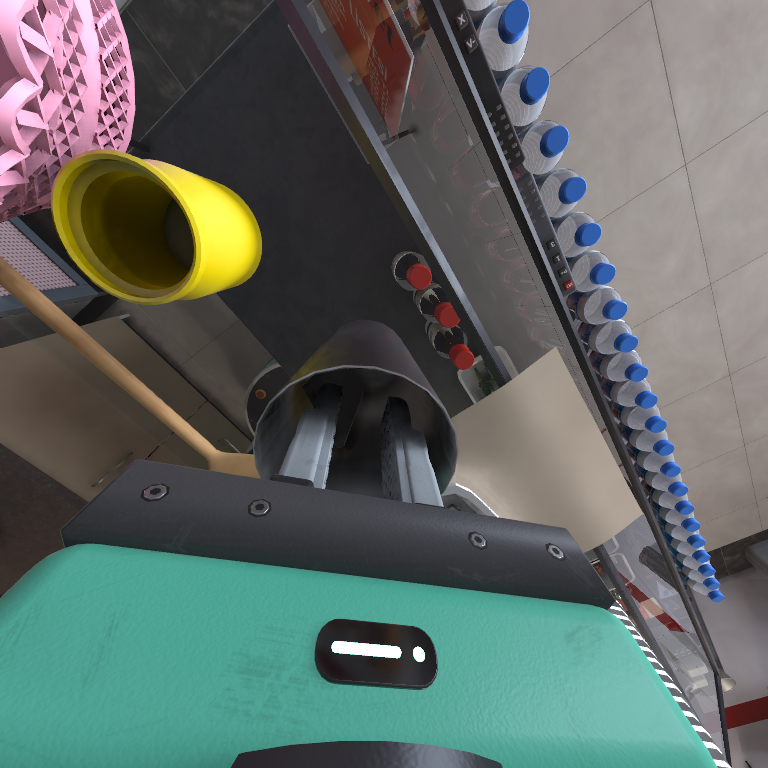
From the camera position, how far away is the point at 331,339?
0.174 meters

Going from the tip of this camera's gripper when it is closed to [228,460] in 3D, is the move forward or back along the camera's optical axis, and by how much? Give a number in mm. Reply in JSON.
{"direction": "forward", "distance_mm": 100}

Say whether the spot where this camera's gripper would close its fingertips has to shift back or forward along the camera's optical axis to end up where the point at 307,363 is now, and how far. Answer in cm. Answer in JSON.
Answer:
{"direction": "back", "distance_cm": 2.9}

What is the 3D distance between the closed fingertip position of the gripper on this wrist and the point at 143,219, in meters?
0.161

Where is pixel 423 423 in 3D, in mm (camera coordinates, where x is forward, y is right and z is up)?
(174, 22, -22)

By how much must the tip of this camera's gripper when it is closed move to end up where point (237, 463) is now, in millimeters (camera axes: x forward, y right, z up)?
(102, -115, -57)

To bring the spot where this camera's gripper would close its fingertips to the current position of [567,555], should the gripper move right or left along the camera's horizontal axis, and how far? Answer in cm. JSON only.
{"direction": "right", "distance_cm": 5.7}

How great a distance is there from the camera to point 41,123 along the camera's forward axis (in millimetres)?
112

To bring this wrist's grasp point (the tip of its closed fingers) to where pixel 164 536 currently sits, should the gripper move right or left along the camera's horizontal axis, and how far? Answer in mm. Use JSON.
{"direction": "left", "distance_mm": 28}

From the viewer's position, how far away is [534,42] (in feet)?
3.774

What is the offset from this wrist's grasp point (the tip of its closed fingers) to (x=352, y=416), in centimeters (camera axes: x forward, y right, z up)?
(3.9, -0.9, -1.0)

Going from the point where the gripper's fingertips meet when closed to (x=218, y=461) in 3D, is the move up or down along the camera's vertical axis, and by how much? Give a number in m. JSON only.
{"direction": "down", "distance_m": 0.054}

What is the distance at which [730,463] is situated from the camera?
2031 mm

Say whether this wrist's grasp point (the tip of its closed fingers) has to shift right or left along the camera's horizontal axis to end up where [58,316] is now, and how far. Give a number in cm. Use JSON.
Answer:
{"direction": "left", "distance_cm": 20.8}

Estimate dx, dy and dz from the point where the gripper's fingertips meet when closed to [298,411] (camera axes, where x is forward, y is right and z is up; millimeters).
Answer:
(10, -37, -4)

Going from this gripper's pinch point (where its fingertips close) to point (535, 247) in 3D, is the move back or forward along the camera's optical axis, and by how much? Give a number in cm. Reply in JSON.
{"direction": "forward", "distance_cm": 18.2}

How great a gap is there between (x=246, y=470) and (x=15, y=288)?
0.194m

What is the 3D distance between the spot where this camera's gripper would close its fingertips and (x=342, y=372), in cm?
5.2
